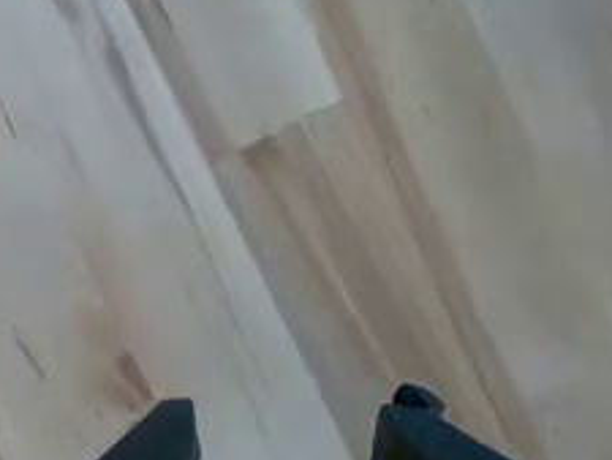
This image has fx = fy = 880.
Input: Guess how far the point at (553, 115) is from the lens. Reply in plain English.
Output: Looking through the camera, the point at (553, 115) is about 10.7 in away.
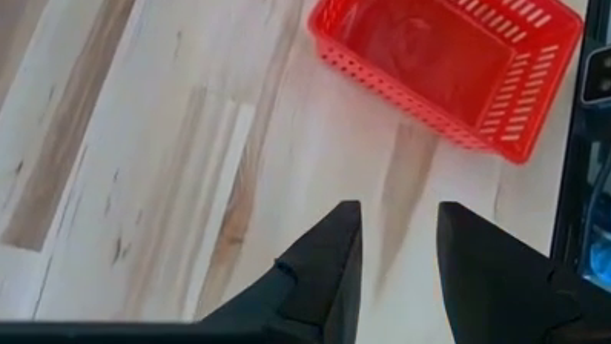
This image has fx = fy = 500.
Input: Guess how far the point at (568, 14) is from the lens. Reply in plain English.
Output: Looking through the camera, the point at (568, 14) is about 11.8 in away.
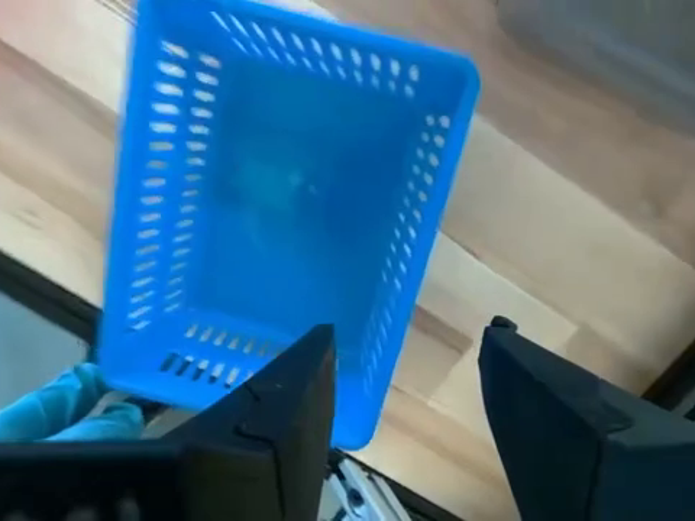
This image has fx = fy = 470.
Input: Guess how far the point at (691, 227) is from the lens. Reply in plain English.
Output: Looking through the camera, the point at (691, 227) is about 8.7 in away.
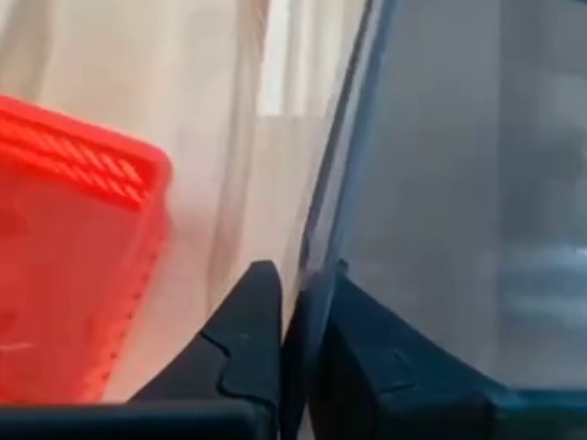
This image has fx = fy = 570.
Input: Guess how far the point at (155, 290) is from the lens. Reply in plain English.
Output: Looking through the camera, the point at (155, 290) is about 8.1 in away.
